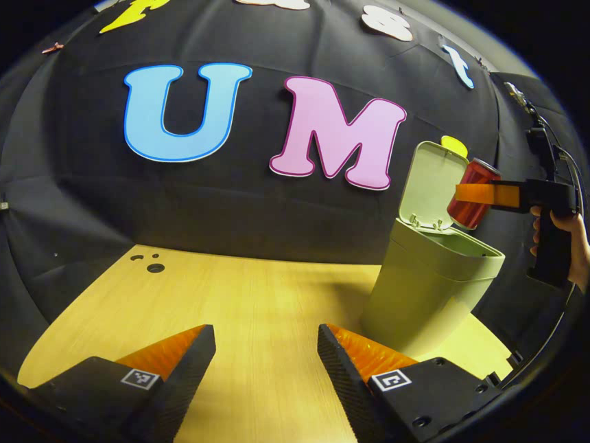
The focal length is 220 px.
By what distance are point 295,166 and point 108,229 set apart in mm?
618

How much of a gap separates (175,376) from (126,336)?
0.371 meters

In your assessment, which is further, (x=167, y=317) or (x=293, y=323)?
(x=293, y=323)

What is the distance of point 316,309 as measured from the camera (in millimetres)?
506

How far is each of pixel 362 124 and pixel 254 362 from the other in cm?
66.8

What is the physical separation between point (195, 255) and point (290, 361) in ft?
1.599

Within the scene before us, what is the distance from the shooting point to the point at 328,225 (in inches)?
25.69

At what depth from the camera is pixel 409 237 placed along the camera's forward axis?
35.1cm

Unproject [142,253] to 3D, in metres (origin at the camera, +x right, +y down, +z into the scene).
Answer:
(-0.490, 0.115, 0.578)

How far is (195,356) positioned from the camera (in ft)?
0.310

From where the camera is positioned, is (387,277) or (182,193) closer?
(387,277)

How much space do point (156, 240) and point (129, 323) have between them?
1.119ft

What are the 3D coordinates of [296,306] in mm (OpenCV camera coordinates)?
(7, 238, 507)

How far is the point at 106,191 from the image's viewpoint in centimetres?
45.4

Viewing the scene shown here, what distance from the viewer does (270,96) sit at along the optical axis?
456 millimetres

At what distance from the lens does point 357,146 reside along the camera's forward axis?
548mm

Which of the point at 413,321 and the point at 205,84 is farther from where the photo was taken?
the point at 205,84

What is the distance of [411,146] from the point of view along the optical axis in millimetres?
548

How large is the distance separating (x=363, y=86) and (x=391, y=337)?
0.682 m

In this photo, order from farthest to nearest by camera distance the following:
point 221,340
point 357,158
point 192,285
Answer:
point 357,158 → point 192,285 → point 221,340

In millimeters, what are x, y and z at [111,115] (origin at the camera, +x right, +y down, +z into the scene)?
(-461, -334, 356)

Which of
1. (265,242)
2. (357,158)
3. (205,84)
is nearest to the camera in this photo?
(205,84)

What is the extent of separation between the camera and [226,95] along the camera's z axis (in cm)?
42.7
